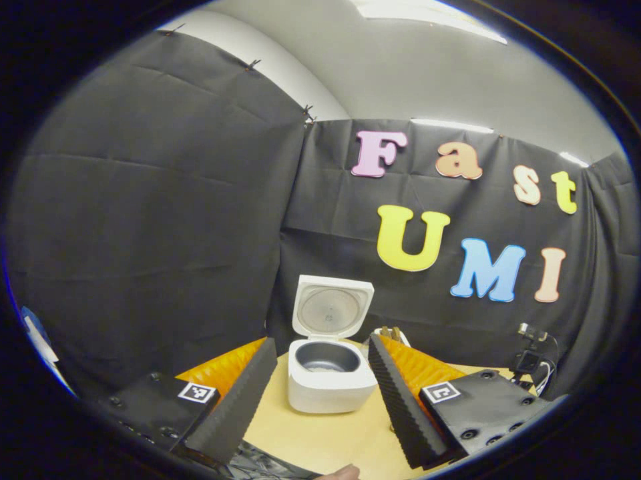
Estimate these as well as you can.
What's the extra depth of the spot at pixel 485,343 beyond the cooker seen at 329,380? Answer: 12.0 inches.
What's the extra depth of the spot at pixel 276,221 beyond the spot at pixel 255,121? Answer: 11.1 inches.
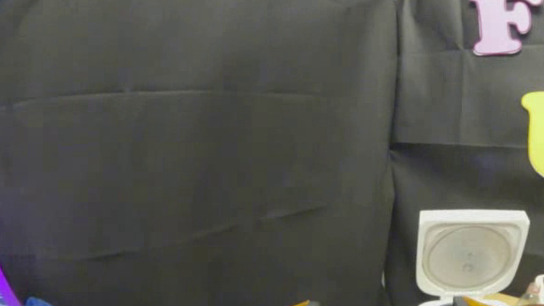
What's the extra depth of the spot at pixel 249,4 beyond the spot at pixel 512,227? Answer: 15.9 inches.
What's the extra depth of the spot at pixel 352,287 beyond the spot at pixel 214,48? Answer: 8.2 inches.
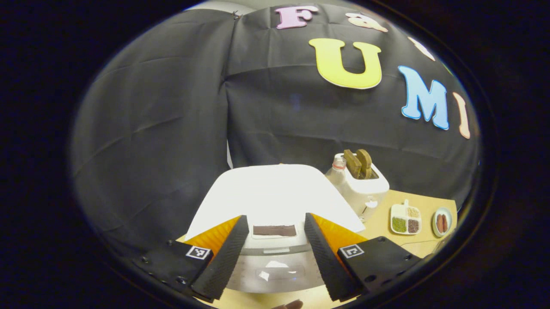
What's the extra depth of the spot at pixel 299,146 beyond the small bottle seen at 337,169? Answer: 14.5 inches.
